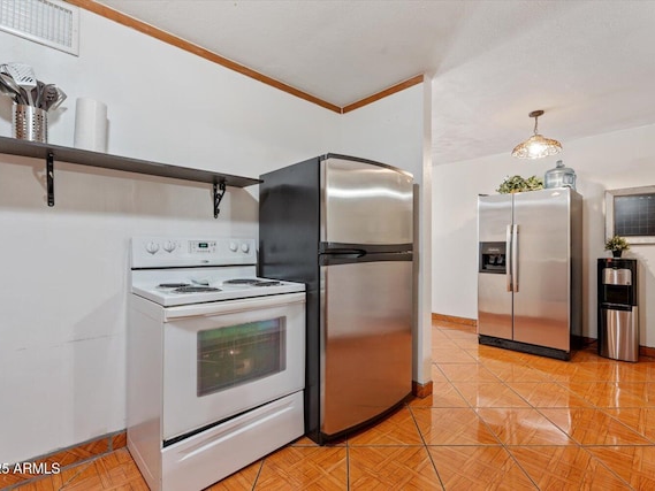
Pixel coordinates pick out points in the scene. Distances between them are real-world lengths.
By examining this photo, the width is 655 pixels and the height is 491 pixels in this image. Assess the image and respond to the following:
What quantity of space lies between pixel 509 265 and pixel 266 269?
8.78 feet

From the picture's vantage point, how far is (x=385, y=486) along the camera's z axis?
1.50m

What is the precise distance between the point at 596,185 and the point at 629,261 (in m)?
0.98

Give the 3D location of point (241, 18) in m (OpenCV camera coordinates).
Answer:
(-0.49, -1.30, 1.89)

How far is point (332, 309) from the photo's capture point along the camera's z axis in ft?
5.97

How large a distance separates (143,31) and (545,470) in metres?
3.22

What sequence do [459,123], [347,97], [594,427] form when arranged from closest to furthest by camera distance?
[594,427] → [347,97] → [459,123]

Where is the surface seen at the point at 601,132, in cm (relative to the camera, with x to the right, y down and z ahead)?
(306, -126, 347)

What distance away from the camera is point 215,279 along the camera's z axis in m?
2.12

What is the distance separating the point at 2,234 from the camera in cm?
157

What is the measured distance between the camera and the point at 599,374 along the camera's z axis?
2.79 meters

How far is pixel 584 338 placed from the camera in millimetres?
3601

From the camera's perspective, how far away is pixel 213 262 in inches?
84.0

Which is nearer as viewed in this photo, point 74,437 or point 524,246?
point 74,437

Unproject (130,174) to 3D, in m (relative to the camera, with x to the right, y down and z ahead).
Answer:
(-1.11, -0.40, 1.90)

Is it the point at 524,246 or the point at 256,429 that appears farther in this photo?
the point at 524,246

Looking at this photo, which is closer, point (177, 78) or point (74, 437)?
point (74, 437)

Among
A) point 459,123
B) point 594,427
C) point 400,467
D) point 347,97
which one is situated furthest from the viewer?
point 459,123

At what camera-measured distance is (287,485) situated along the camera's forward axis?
1.53 metres

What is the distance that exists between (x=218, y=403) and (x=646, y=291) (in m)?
4.20

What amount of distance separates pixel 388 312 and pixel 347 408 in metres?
0.62

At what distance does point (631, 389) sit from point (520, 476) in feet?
5.71

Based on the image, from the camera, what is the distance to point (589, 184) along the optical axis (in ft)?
11.8
